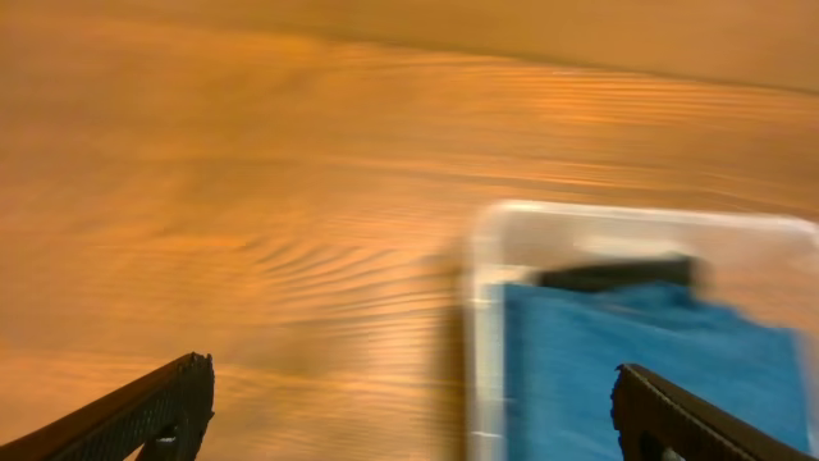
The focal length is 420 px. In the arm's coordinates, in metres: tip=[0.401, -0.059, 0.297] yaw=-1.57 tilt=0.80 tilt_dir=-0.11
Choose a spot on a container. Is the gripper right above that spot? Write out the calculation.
Container: at (758, 250)
Going straight down, the gripper lands at: (373, 376)
Gap right in the picture ~ 0.315 m
Gap up in the picture ~ 0.101 m
Picture right, in the arm's axes = (cos(yaw), sin(yaw)) = (cos(-1.57), sin(-1.57)) = (0.001, -1.000)
Picture up, in the arm's axes = (-sin(yaw), cos(yaw)) = (1.000, 0.001)
Move = gap right * picture right + gap up * picture up = 0.315 * (0.001, -1.000) + 0.101 * (1.000, 0.001) = (0.101, -0.315) m
New position = tip + move = (0.401, -0.059) + (0.101, -0.315) = (0.502, -0.374) m
Length of the move = sqrt(0.101**2 + (-0.315)**2) = 0.331 m
Lined up (within 0.02 m)? 0.331 >= 0.02, so no
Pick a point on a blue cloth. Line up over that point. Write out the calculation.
Blue cloth: at (726, 357)
Going straight down, the gripper lands at: (373, 376)
Gap right in the picture ~ 0.249 m
Gap up in the picture ~ 0.013 m
Picture right, in the arm's axes = (cos(yaw), sin(yaw)) = (cos(-1.57), sin(-1.57)) = (0.001, -1.000)
Picture up, in the arm's axes = (-sin(yaw), cos(yaw)) = (1.000, 0.001)
Move = gap right * picture right + gap up * picture up = 0.249 * (0.001, -1.000) + 0.013 * (1.000, 0.001) = (0.013, -0.249) m
New position = tip + move = (0.401, -0.059) + (0.013, -0.249) = (0.414, -0.308) m
Length of the move = sqrt(0.013**2 + (-0.249)**2) = 0.249 m
Already lined up (within 0.02 m)? 0.249 >= 0.02, so no
